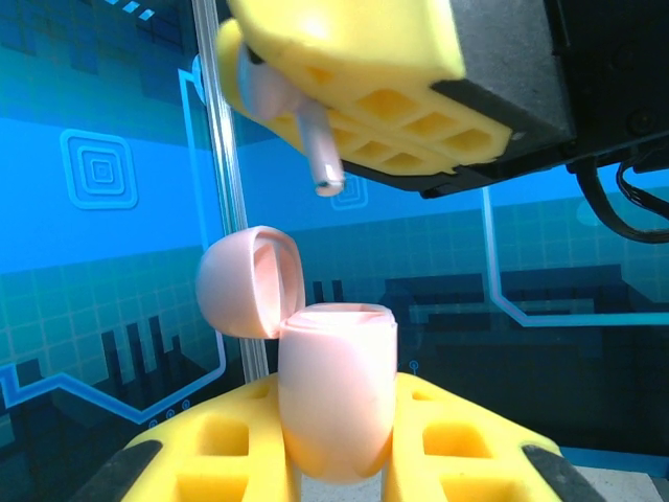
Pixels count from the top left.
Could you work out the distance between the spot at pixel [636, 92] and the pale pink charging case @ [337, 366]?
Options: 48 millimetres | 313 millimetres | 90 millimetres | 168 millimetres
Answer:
90 millimetres
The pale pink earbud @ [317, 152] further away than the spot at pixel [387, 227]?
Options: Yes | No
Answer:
No
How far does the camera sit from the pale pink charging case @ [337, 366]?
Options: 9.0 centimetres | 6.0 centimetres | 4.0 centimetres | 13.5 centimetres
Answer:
6.0 centimetres
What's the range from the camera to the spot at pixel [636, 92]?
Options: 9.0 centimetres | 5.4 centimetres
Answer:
9.0 centimetres
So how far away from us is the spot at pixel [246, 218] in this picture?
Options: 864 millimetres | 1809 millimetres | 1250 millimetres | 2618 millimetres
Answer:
864 millimetres
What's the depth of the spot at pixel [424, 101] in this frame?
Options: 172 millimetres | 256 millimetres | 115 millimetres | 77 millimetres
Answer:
77 millimetres
